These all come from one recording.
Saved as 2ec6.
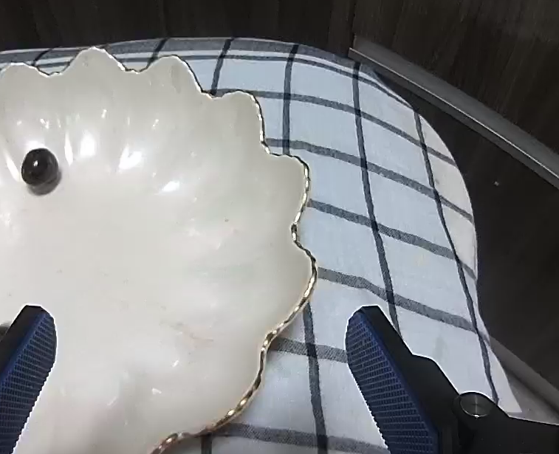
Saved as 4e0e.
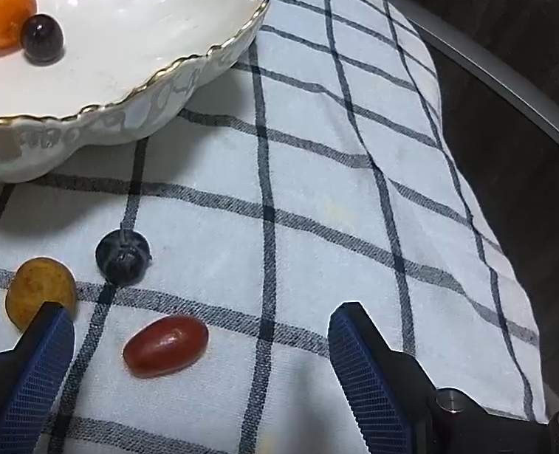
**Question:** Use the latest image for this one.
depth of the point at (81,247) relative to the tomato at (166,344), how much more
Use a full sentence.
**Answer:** The point at (81,247) sits deeper in the scene than the tomato at (166,344), by 27 mm.

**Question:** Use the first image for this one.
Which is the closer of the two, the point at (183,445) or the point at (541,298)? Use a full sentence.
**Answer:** Depth-wise, of the point at (183,445) and the point at (541,298), the nearer is the point at (183,445).

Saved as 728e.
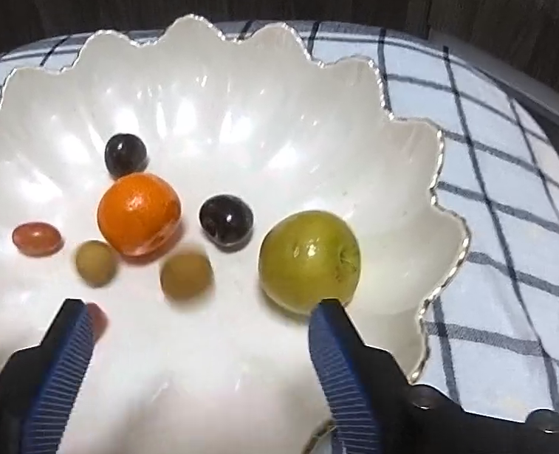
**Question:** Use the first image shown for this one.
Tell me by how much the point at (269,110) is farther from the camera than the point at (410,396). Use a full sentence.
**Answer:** How much farther the point at (269,110) is than the point at (410,396) from the camera: 276 mm.

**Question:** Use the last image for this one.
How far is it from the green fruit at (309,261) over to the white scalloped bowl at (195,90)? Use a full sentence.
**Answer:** The actual distance between the green fruit at (309,261) and the white scalloped bowl at (195,90) is close to 155 mm.

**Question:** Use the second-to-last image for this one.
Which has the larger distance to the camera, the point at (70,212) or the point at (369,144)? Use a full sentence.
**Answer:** Of the point at (70,212) and the point at (369,144), the one sitting further away is the point at (369,144).

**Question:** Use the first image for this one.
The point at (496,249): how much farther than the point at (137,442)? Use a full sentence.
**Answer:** The additional distance from the camera to the point at (496,249), beyond the point at (137,442), is 399 mm.

